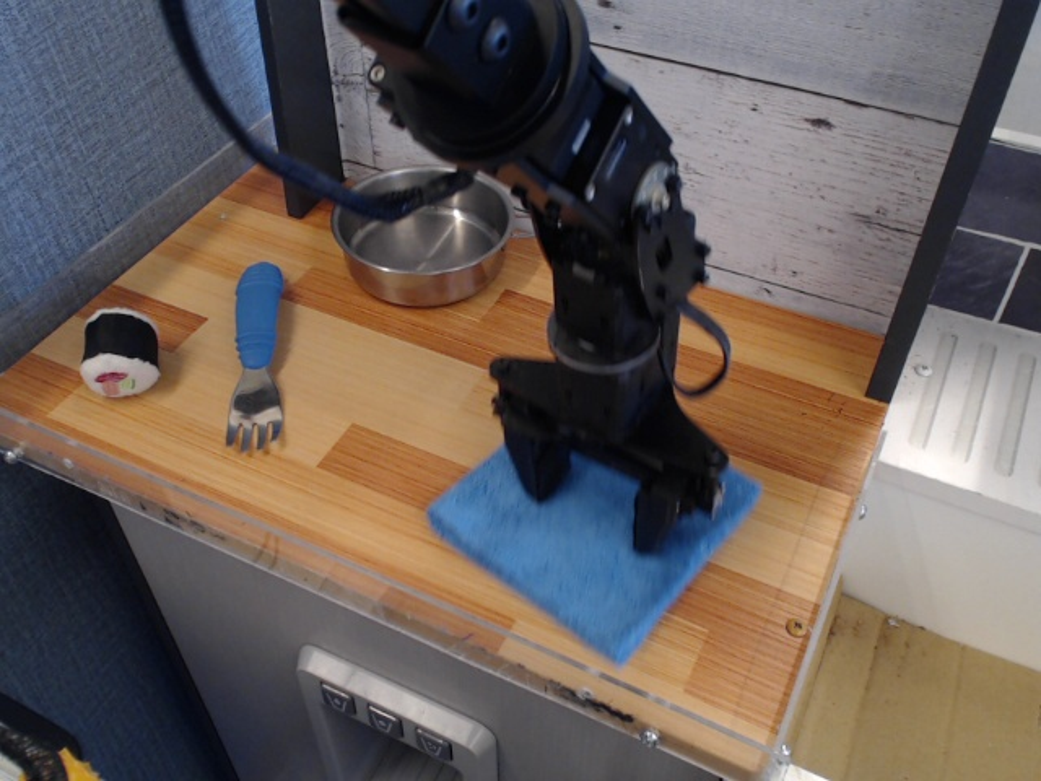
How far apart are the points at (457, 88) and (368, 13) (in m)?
0.023
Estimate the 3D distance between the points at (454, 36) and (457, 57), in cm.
0.5
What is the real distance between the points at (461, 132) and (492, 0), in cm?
3.2
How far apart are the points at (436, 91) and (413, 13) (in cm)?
3.4
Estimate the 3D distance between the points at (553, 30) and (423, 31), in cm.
3.6
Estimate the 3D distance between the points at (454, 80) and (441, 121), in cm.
2.4
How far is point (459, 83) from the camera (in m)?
0.201
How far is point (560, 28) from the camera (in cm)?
21.4
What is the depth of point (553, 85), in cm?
21.5
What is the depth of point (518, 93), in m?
0.216
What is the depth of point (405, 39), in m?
0.193
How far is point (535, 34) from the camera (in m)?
0.214
